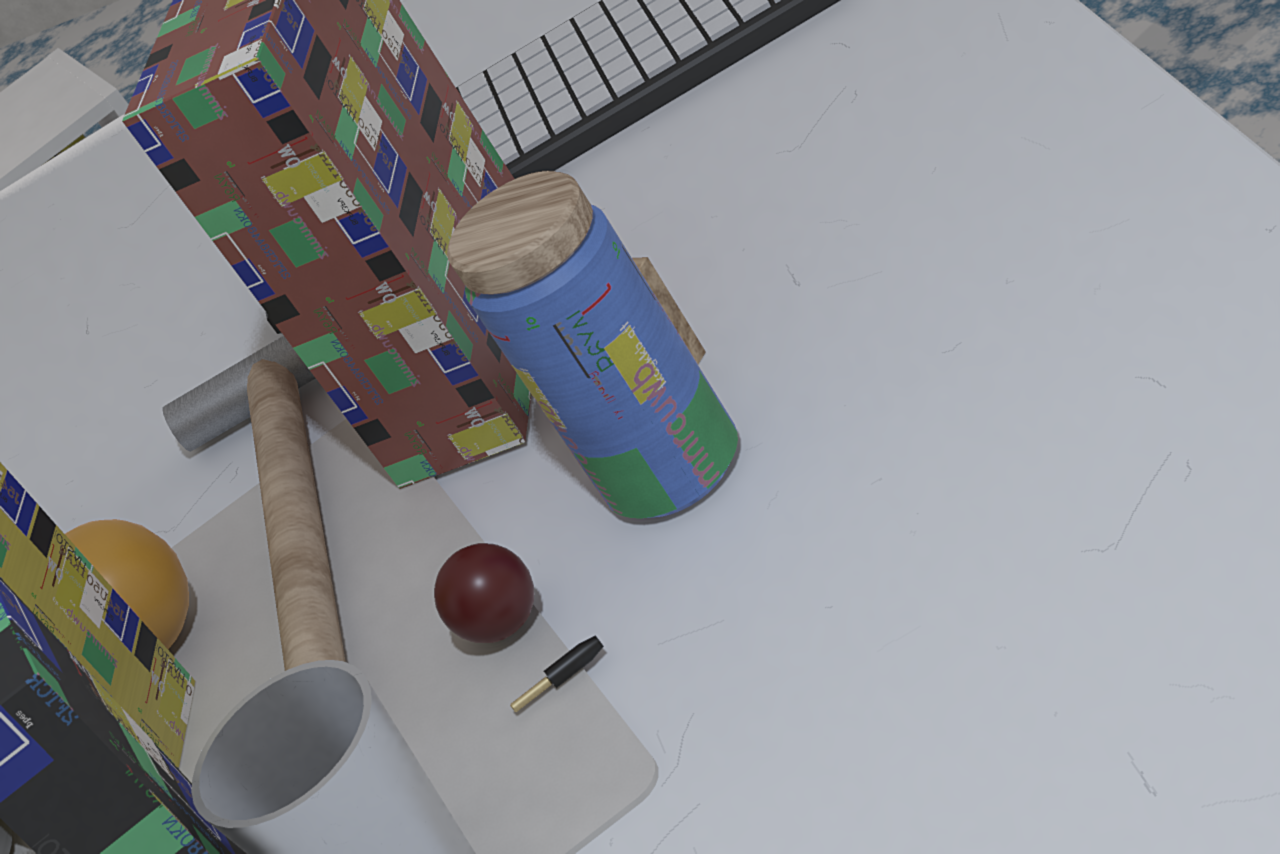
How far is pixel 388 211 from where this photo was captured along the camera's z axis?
3.056 ft

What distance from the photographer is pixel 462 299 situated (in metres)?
0.973

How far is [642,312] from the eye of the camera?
855 millimetres

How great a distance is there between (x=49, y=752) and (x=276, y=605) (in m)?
0.256

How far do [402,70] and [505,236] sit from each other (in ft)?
0.645

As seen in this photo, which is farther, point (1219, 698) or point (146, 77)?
point (146, 77)

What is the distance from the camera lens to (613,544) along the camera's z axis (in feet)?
2.969

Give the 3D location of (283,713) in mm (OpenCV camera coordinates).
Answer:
(-124, 100, 772)

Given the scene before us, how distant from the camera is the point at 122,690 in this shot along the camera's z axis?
912 mm

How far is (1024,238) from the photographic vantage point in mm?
924

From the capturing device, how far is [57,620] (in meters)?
0.887

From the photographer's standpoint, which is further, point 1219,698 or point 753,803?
point 753,803

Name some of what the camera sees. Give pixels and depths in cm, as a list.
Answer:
- box [341, 208]: 90.9 cm
- ball [484, 593]: 86.3 cm

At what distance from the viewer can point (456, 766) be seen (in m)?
0.845

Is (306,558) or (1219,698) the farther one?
(306,558)

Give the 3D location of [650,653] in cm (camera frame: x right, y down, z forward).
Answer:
(0.4, 8.6, 84.4)

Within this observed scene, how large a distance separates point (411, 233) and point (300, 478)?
13.8 cm

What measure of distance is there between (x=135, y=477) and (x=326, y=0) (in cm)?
30.9
